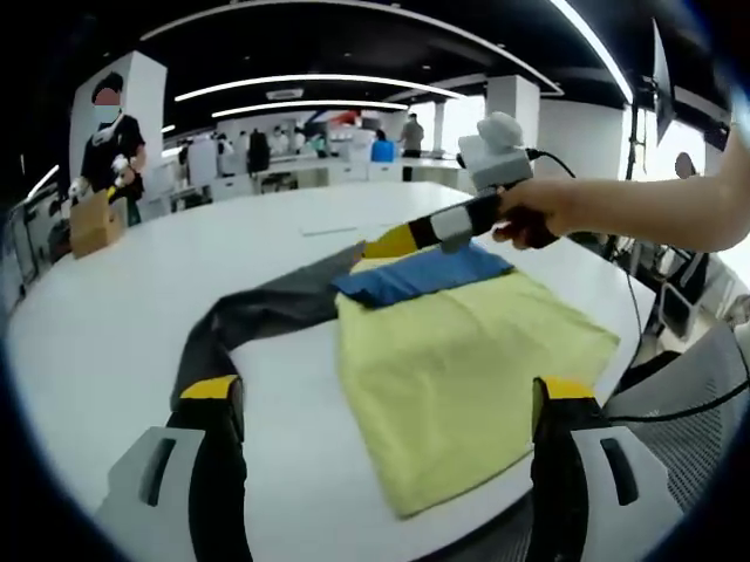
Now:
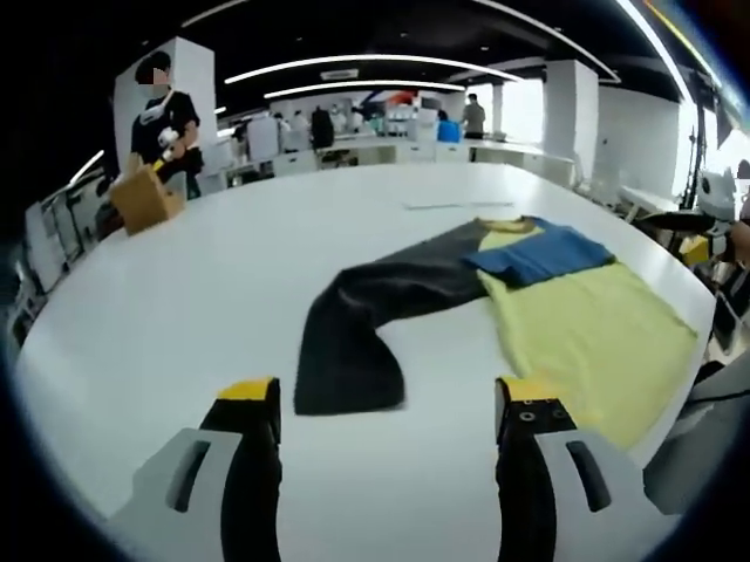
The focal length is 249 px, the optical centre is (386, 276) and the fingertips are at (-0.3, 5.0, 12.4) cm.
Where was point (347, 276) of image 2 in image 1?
[224, 303]
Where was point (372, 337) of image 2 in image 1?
[225, 357]
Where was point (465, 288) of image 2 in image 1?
[317, 311]
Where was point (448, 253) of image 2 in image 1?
[319, 277]
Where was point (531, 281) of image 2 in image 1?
[392, 301]
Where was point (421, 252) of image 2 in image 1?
[294, 277]
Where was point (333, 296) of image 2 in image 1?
[209, 321]
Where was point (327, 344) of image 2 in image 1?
[196, 364]
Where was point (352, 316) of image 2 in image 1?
[213, 338]
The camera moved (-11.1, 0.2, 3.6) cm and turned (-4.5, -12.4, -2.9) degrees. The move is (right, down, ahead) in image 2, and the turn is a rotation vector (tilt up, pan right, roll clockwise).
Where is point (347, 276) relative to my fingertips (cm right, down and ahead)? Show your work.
Same point in image 1: (224, 303)
Lens distortion: too large to triangulate
Depth by eye ≈ 28.6 cm
Right of the camera = (x − centre x) × depth ÷ focal length = (347 − 386) × 28.6 ÷ 249 = -4.5 cm
Down from the camera = (y − centre y) × depth ÷ focal length = (276 − 276) × 28.6 ÷ 249 = 0.0 cm
From the fingertips = (right, down, depth) − fingertips = (-4.5, 0.0, 28.6) − (-0.3, 5.0, 12.4) = (-4.2, -5.0, 16.2) cm
Would closing now pinch that exact spot? no
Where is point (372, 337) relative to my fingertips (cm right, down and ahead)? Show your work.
Same point in image 1: (225, 357)
Lens distortion: too large to triangulate
Depth by eye ≈ 22.0 cm
Right of the camera = (x − centre x) × depth ÷ focal length = (372 − 386) × 22.0 ÷ 249 = -1.2 cm
Down from the camera = (y − centre y) × depth ÷ focal length = (337 − 276) × 22.0 ÷ 249 = 5.4 cm
From the fingertips = (right, down, depth) − fingertips = (-1.2, 5.4, 22.0) − (-0.3, 5.0, 12.4) = (-0.9, 0.4, 9.6) cm
Would closing now pinch that exact spot? no
